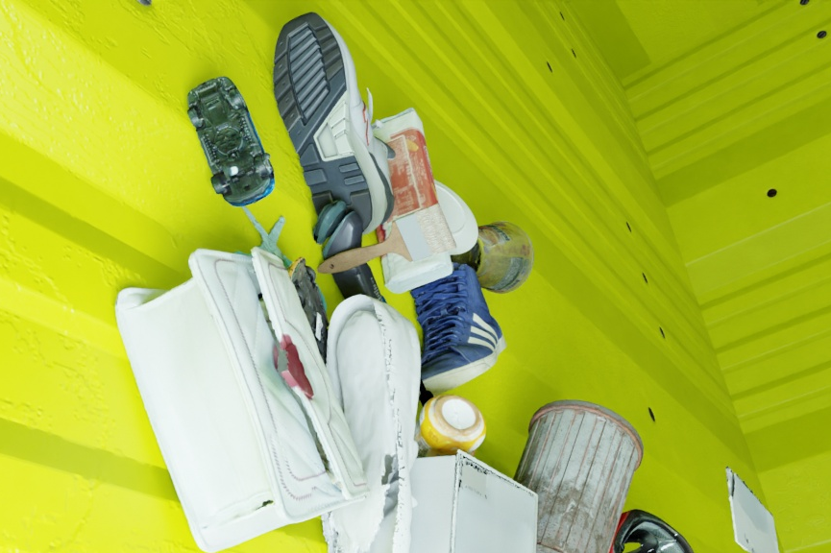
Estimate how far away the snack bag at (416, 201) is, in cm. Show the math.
Edge pixels: (391, 116), (424, 284)
Actual size across the line of sight ≈ 19.9 cm
Size in the image = sqrt((424 - 391)^2 + (284 - 116)^2) = 171 px
Focal length ≈ 880 px
Depth = focal length * actual size / size in the image = 880 * 19.9 / 171 = 102.4 cm
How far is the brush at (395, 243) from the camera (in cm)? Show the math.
Edge pixels: (319, 272), (448, 226)
Actual size across the line of sight ≈ 13.0 cm
Size in the image = sqrt((448 - 319)^2 + (272 - 226)^2) = 137 px
Depth = focal length * actual size / size in the image = 880 * 13.0 / 137 = 83.5 cm
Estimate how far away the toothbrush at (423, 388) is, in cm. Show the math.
Edge pixels: (382, 295), (425, 403)
Actual size across the line of sight ≈ 11.9 cm
Size in the image = sqrt((425 - 382)^2 + (403 - 295)^2) = 116 px
Depth = focal length * actual size / size in the image = 880 * 11.9 / 116 = 90.3 cm
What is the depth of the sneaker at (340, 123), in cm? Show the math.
Edge pixels: (293, 18), (372, 231)
Actual size across the line of sight ≈ 24.6 cm
Size in the image = sqrt((372 - 293)^2 + (231 - 18)^2) = 227 px
Depth = focal length * actual size / size in the image = 880 * 24.6 / 227 = 95.4 cm
